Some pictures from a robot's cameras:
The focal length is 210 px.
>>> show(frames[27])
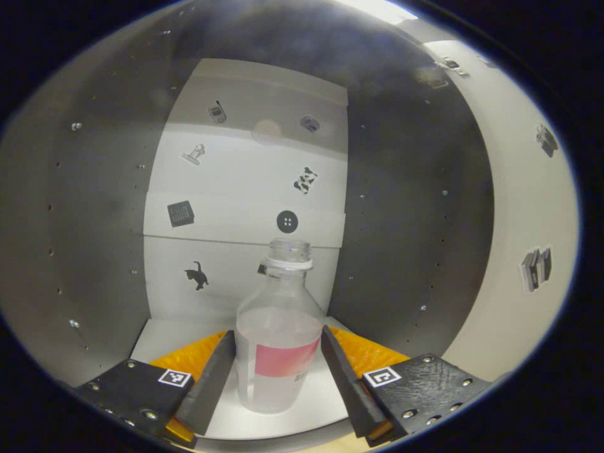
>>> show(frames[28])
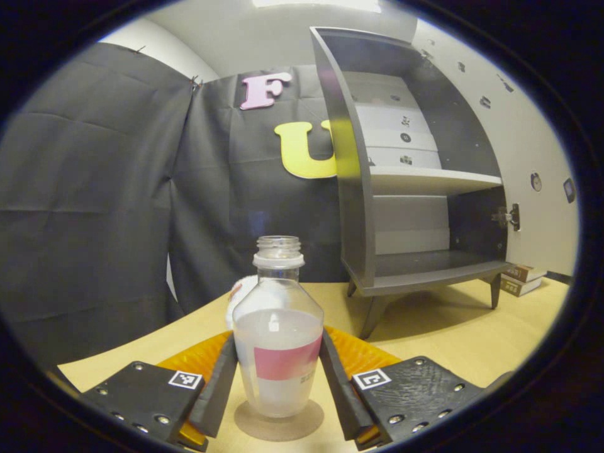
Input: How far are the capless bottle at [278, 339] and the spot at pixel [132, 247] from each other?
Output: 78.5 cm.
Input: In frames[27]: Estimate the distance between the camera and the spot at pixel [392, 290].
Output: 25.8 cm.
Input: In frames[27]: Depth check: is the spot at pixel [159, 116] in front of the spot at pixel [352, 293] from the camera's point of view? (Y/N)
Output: Y.
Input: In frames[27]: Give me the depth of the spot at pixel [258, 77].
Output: 30.3 cm.
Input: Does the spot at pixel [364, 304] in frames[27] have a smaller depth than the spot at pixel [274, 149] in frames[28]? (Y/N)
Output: Y.
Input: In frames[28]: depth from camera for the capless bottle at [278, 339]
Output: 9.3 cm.
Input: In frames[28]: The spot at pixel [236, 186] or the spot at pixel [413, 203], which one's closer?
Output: The spot at pixel [413, 203].
